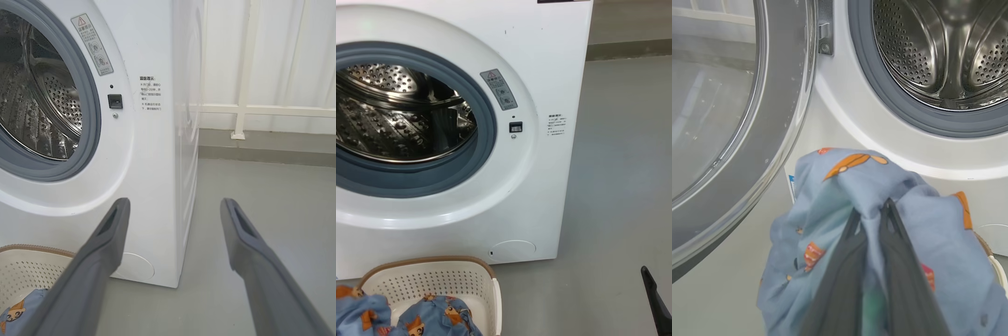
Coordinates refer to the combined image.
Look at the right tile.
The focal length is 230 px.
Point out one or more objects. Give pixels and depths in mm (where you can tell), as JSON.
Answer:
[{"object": "clothes", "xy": [844, 186]}, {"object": "drum", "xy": [970, 46], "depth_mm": 564}, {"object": "opened washing machine door", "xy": [769, 140], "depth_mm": 231}]

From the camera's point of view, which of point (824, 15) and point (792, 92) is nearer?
point (792, 92)

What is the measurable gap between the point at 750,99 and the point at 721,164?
0.234 ft

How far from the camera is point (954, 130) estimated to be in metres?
0.364

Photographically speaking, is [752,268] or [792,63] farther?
[752,268]

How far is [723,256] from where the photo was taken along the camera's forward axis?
1.721 ft

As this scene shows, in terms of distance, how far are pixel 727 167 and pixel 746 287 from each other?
0.345 meters

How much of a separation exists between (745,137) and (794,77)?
0.081 metres

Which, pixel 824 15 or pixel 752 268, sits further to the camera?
pixel 752 268

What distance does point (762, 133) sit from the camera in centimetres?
24.0

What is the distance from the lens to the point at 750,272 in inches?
19.88

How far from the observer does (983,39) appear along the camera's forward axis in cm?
54.3

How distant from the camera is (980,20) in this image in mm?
522

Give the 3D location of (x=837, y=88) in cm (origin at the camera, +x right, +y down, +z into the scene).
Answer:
(-0.4, -13.5, 38.8)

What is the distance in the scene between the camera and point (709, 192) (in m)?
0.230

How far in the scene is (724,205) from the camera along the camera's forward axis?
0.215m

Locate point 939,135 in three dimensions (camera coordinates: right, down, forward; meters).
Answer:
(0.176, -0.058, 0.382)

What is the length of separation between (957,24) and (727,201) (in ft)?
2.171
